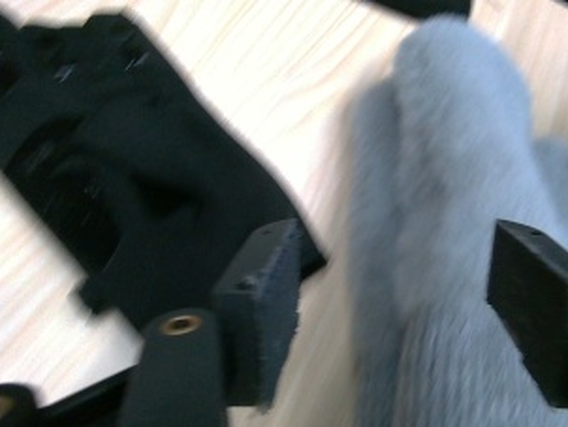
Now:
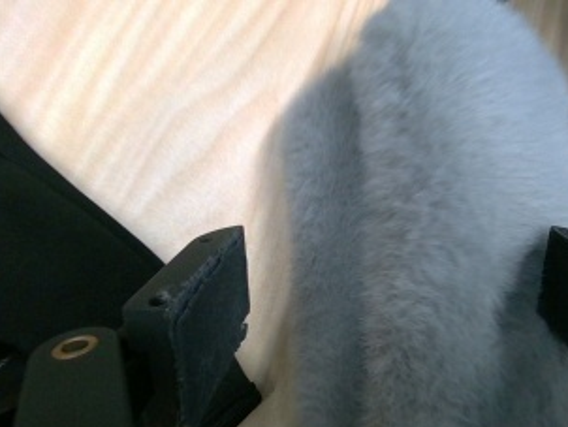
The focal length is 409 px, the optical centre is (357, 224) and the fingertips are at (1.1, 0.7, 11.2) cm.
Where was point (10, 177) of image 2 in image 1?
[191, 109]
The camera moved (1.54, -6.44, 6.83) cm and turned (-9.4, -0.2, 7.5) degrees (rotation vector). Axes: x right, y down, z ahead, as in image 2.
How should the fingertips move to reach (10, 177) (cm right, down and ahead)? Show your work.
In image 1: (191, 109)
Lens distortion: small
Corrected for the turn = (191, 109) rotated by (9.4, 0.2, -7.5) degrees = (164, 57)
Disparity in x = 164 − 10 = 154 px
Pixels from centre = 164 − 357 = -193 px
Depth = (focal length × move right − pixels from centre × move ahead) / disparity = (409 × 1.54 − (-193) × 6.83) / 154 = (629.86 − (-1318.19)) / 154 = 1948.05 / 154 = 12.6 cm
Right of the camera = (x − centre x) × depth / focal length = (10 − 357) × 12.6 / 409 = -10.7 cm
Down from the camera = (y − centre y) × depth / focal length = (177 − 224) × 12.6 / 409 = -1.4 cm
From the fingertips = (right, down, depth) − fingertips = (-10.7, -1.4, 12.6) − (1.1, 0.7, 11.2) = (-11.8, -2.1, 1.4) cm
Is that point where the fingertips would close? no
